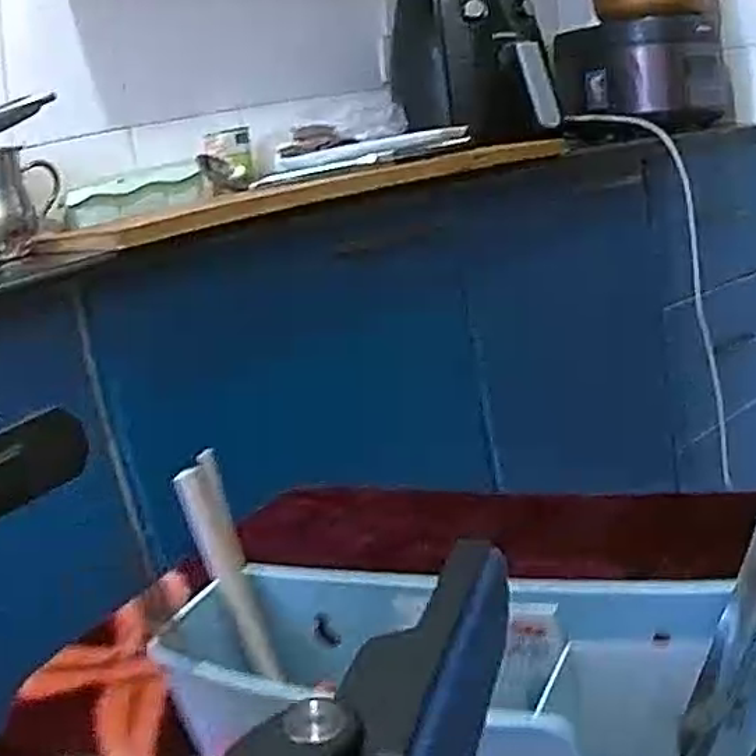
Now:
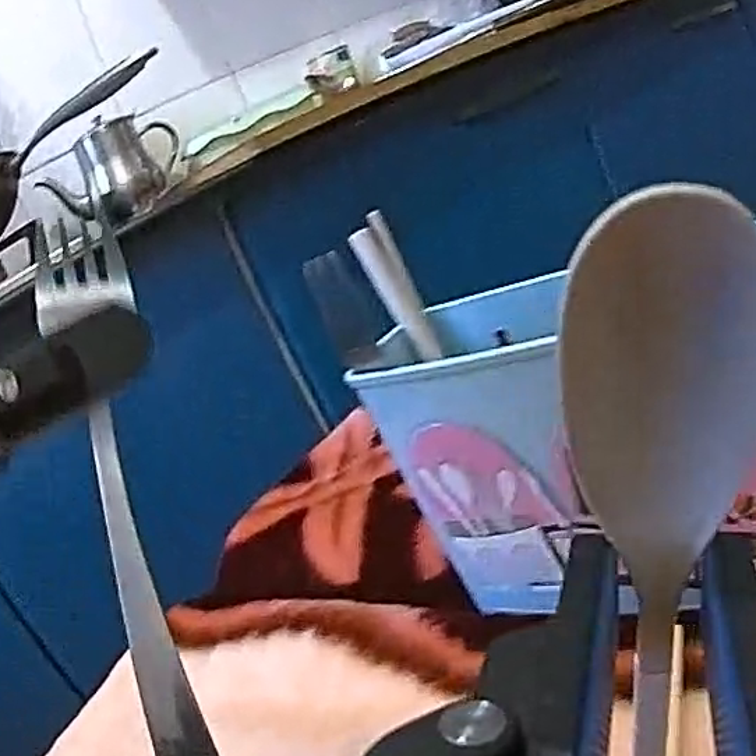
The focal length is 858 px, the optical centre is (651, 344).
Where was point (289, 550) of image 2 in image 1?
[80, 728]
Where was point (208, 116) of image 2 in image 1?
[95, 167]
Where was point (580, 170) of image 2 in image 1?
[447, 329]
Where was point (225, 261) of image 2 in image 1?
[71, 346]
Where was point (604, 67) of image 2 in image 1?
[496, 222]
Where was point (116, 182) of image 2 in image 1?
out of view
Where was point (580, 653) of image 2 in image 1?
on the gripper
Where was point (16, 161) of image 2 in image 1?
out of view
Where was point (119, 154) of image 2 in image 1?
out of view
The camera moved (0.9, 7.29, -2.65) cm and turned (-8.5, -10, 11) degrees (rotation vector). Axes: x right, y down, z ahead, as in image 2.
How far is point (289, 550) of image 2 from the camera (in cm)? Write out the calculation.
In image 1: (80, 728)
Lens distortion: too large to triangulate
Estimated depth ≈ 41.8 cm
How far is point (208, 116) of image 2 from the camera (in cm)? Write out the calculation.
In image 1: (95, 167)
Lens distortion: too large to triangulate
Estimated depth ≈ 117.0 cm
